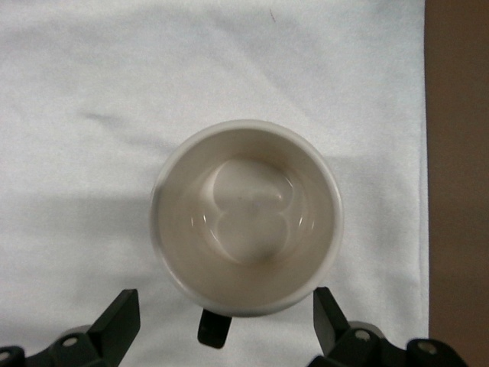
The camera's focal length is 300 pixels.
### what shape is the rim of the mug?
the rim is round, like a circle.

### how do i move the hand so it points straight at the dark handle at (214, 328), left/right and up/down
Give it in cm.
Move 0.8 centimeters left and 2.4 centimeters down to align with the dark handle at (214, 328).

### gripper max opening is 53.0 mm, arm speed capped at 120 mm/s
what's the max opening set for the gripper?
53.0 mm

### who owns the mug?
can't tell from the photo

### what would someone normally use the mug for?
drinking hot drinks like coffee or tea

